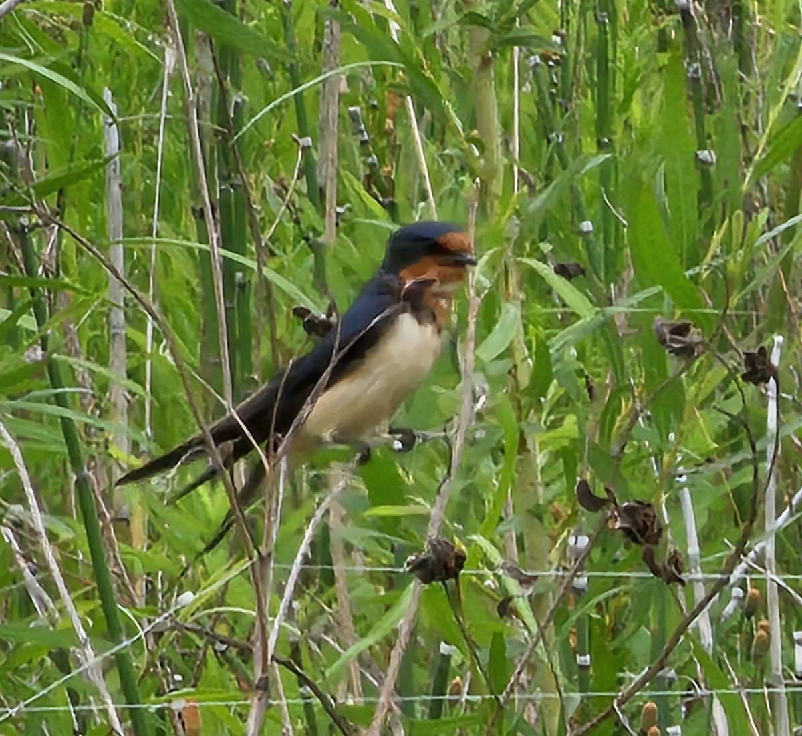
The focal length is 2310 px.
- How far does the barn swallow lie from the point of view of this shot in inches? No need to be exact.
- 32 inches
